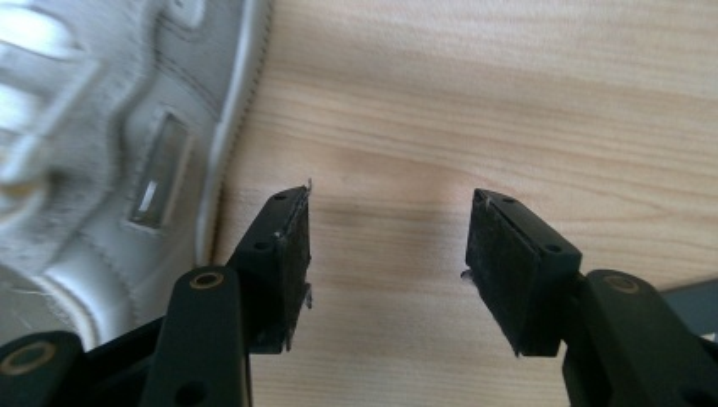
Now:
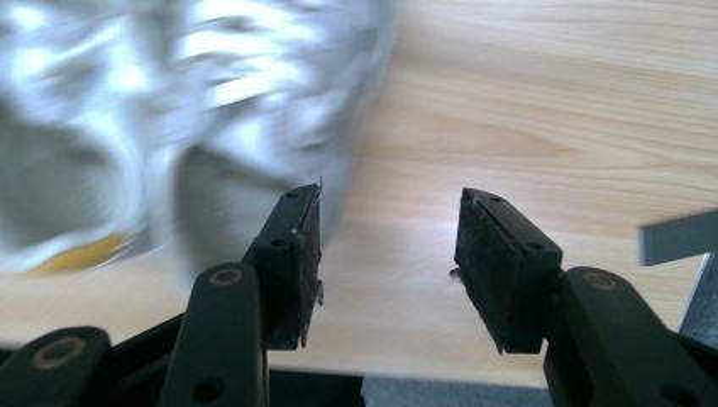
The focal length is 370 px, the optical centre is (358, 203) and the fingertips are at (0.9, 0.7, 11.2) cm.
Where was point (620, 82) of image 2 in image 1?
[596, 105]
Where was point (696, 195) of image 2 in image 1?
[702, 256]
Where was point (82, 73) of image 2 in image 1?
out of view
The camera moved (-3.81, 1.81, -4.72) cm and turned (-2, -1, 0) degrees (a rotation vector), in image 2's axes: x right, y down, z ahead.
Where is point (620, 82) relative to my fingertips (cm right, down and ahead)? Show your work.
Match in image 1: (596, 105)
Lens distortion: small, but the parallax is too slight for a reliable depth
Depth by eye ≈ 16.0 cm
Right of the camera ≈ 11.5 cm
Down from the camera ≈ -5.3 cm
Offset = (right, down, depth) − fingertips = (11.5, -5.3, 16.0) − (0.9, 0.7, 11.2) = (10.6, -6.0, 4.8) cm
Between the fingers? no
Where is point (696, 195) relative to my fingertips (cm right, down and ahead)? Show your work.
Match in image 1: (702, 256)
Lens distortion: small
Without the rotation = (702, 256) rotated by (2, 1, 0) degrees = (713, 244)
Disparity in y = 244 − 195 = 49 px
Pixels from centre = 244 − 203 = 41 px
Depth = (focal length × move down − pixels from centre × move ahead) / disparity = (370 × 1.81 − 41 × (-4.72)) / 49 = (669.7 − (-193.52)) / 49 = 863.22 / 49 = 17.6 cm
Right of the camera ≈ 16.3 cm
Down from the camera ≈ -0.3 cm
Offset = (right, down, depth) − fingertips = (16.3, -0.3, 17.6) − (0.9, 0.7, 11.2) = (15.4, -1.0, 6.4) cm
Between the fingers? no
